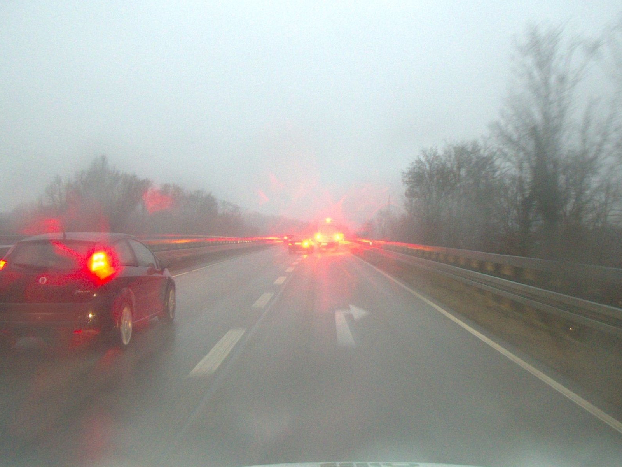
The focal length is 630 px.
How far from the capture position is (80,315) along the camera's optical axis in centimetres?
665

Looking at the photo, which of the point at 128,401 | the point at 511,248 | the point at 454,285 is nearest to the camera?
the point at 128,401

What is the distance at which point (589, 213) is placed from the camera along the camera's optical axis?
2274 cm

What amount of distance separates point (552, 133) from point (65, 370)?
17.6 meters

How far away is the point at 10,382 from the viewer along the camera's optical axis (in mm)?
6312

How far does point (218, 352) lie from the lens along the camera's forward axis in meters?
8.03

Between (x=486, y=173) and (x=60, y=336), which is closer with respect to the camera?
(x=60, y=336)

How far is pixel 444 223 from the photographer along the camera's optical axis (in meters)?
41.3

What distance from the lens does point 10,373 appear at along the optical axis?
6.39m

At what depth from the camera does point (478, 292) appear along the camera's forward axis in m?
15.0

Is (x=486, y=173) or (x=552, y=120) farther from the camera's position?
(x=486, y=173)

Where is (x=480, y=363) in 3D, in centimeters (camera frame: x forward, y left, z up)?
(729, -198, -145)

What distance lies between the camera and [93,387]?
6.32 meters

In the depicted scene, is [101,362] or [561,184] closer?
[101,362]

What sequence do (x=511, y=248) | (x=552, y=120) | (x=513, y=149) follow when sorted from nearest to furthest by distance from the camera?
(x=552, y=120) < (x=513, y=149) < (x=511, y=248)

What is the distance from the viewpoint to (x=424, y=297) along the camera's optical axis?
15.1 m

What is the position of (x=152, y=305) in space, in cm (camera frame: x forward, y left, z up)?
(940, 234, -101)

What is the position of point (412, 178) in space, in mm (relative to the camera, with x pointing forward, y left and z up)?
(43704, -7087, 3682)

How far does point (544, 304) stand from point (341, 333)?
3044 mm

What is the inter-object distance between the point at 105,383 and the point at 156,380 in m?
0.50

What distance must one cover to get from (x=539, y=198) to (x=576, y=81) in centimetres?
374

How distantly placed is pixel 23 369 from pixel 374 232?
1415 inches

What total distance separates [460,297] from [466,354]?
270 inches
